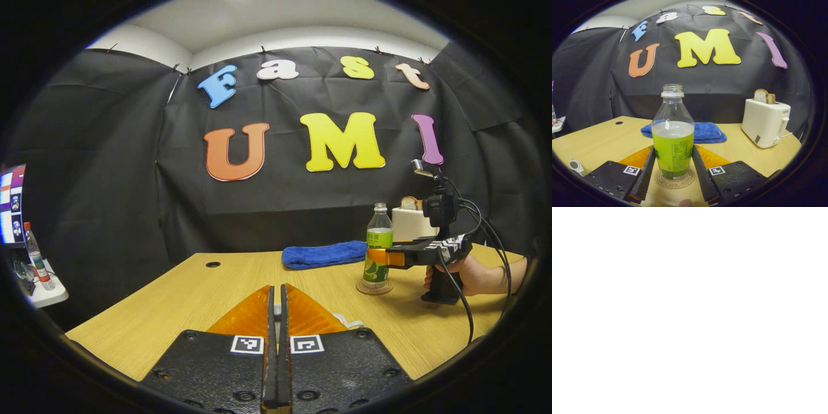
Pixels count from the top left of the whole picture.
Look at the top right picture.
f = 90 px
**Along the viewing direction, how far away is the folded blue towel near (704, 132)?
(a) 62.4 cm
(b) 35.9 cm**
b

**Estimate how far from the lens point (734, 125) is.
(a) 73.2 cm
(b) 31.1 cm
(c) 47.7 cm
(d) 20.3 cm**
c

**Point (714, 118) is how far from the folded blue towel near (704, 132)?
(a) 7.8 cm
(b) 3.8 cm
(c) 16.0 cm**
c

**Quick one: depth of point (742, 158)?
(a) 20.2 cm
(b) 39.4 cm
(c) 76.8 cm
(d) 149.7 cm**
a

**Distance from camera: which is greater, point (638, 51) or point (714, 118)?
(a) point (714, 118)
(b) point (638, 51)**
b

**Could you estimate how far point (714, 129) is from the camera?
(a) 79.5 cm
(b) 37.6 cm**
b

